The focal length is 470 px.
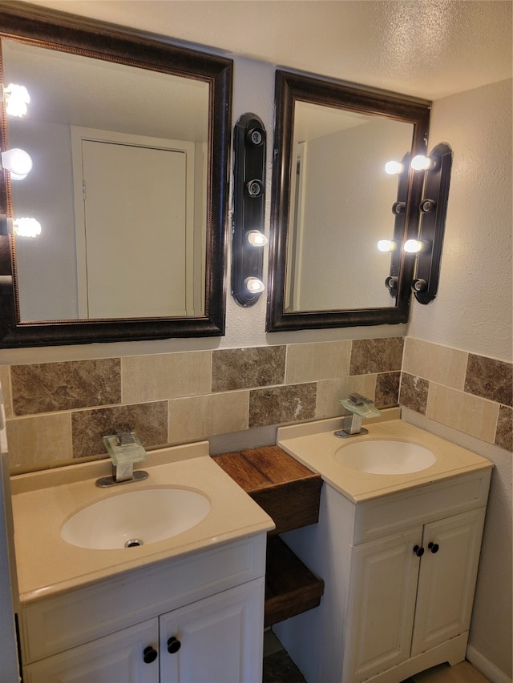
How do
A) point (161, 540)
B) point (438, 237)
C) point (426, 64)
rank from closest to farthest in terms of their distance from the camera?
point (161, 540) < point (426, 64) < point (438, 237)

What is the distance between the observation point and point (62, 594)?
1.02m

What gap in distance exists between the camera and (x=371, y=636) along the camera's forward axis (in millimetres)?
1565

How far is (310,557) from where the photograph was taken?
165 cm

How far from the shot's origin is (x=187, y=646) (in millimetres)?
1220

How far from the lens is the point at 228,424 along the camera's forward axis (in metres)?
1.68

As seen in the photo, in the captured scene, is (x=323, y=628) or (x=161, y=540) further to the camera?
(x=323, y=628)

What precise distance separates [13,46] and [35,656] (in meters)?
1.47

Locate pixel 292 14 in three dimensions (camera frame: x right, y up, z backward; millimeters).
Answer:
(93, 832, -1192)

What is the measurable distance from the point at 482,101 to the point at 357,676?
2.01 metres

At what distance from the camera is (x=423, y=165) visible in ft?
6.01

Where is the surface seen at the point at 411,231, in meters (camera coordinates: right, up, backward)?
(0.63, 0.45, -1.92)

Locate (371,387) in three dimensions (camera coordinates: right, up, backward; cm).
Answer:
(48, -19, -197)

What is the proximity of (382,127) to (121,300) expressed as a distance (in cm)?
119

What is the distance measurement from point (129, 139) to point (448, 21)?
92 cm

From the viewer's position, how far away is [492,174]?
163cm

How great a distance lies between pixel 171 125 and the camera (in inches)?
56.6

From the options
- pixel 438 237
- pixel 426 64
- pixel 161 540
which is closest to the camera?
pixel 161 540

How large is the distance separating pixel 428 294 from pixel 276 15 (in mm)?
1143

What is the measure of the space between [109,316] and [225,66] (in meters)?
0.85

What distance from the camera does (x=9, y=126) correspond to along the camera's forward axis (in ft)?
4.01

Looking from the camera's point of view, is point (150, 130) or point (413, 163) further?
point (413, 163)
